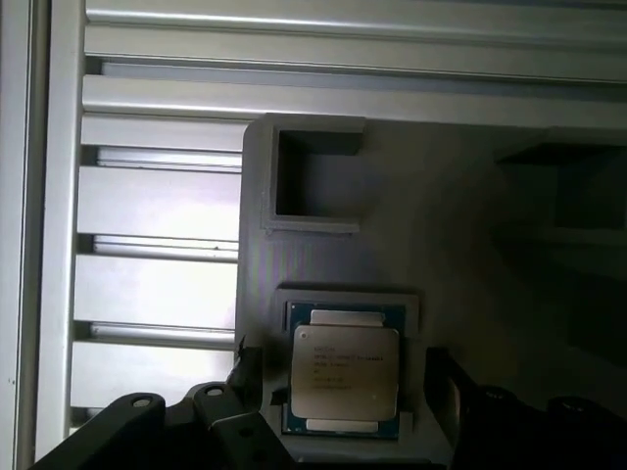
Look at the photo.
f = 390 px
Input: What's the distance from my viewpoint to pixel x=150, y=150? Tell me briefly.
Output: Somewhere near 6.7in.
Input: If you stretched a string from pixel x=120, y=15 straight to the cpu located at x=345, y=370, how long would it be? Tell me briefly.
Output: Straight line: 7.1in.
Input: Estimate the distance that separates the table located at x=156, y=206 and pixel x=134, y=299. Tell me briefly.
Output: Approximately 1.7in.
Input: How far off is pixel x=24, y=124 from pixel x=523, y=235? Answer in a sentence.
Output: The distance is about 8.8in.
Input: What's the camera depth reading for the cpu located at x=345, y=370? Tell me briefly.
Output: Roughly 6.0in.
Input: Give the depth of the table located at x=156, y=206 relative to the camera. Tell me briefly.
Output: 6.8in.
